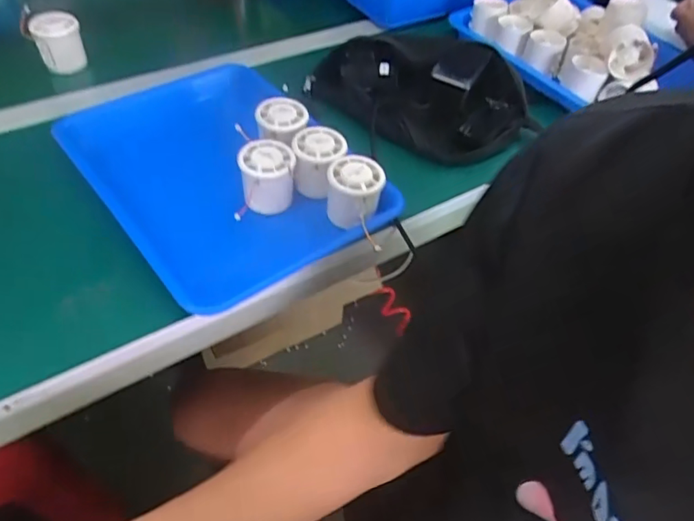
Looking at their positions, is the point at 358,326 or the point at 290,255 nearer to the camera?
the point at 290,255

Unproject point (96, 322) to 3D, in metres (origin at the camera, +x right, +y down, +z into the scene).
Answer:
(-0.240, 0.059, 0.519)

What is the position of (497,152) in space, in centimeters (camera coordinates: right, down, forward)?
(18.3, -13.2, 66.1)

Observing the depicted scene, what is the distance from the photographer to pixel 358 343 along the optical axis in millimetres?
1306

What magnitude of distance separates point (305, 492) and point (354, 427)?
0.065 m

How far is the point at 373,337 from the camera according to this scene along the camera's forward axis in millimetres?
1315

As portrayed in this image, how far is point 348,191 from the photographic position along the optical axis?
52.2 cm

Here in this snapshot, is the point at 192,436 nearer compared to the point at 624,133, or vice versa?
the point at 624,133

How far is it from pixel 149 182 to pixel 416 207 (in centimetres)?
40.7

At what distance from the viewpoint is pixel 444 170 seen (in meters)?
0.631

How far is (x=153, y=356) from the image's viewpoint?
488mm

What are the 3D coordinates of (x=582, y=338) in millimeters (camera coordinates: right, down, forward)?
(126, 42, 291)

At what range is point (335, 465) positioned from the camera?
0.424m

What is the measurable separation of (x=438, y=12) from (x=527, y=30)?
15.4 cm

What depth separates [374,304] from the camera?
129.1cm

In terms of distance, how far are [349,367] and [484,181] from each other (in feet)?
2.502

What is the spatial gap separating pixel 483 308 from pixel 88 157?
0.580 meters

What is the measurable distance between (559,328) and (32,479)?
2.475ft

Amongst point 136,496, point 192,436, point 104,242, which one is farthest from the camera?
point 136,496

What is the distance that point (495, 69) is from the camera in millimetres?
693

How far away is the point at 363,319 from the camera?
1.306 m

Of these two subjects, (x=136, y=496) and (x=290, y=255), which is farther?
(x=290, y=255)

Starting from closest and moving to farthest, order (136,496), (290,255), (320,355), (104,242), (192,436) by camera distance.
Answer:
1. (104,242)
2. (192,436)
3. (136,496)
4. (290,255)
5. (320,355)
